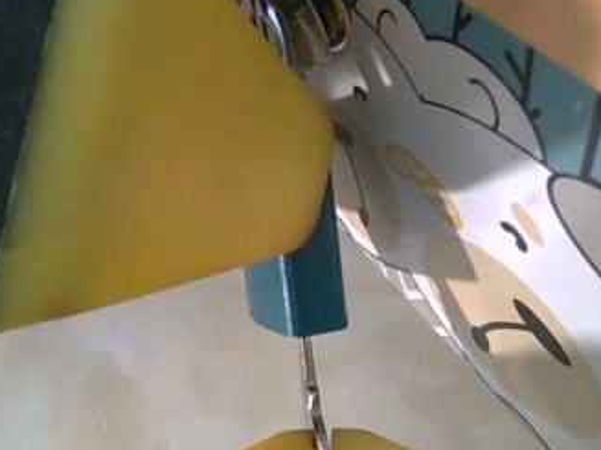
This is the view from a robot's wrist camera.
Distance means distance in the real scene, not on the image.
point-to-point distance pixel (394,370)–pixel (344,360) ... 1.0 cm
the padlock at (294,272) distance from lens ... 8.0 cm
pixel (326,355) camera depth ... 14.7 cm
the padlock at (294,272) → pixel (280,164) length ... 1.4 cm
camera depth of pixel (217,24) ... 5.9 cm
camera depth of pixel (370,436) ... 8.9 cm
